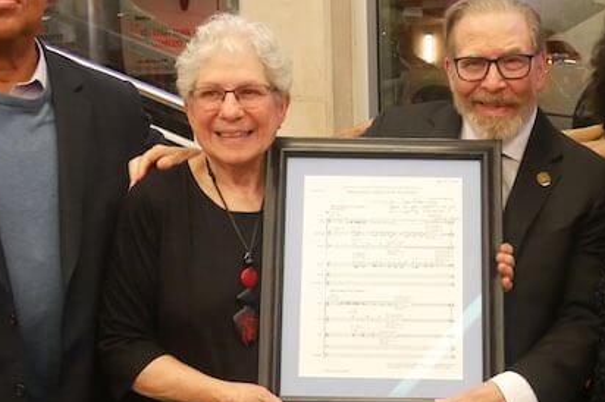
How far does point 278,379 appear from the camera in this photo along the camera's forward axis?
227 centimetres

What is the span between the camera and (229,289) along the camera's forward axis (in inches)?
91.9

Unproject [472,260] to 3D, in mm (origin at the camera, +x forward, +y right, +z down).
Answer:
(2308, 374, 131)

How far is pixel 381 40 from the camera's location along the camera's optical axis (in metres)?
5.43

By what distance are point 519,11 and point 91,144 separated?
1077mm

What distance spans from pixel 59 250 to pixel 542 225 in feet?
3.68

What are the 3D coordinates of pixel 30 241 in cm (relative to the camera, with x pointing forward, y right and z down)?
(247, -63, 9)

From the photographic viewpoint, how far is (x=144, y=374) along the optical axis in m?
2.33

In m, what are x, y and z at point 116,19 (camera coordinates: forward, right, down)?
(6.77, -1.19, -1.16)

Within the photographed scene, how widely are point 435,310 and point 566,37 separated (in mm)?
3109

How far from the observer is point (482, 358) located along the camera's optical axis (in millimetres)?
2254

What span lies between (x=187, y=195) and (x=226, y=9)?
3843 millimetres

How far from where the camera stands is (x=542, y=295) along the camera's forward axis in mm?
2359

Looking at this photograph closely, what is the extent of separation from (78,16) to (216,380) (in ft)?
16.3

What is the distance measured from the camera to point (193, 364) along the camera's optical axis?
92.6 inches

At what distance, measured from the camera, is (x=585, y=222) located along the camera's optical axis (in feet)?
7.90

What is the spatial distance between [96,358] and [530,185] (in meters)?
1.09

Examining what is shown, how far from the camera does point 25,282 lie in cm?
246
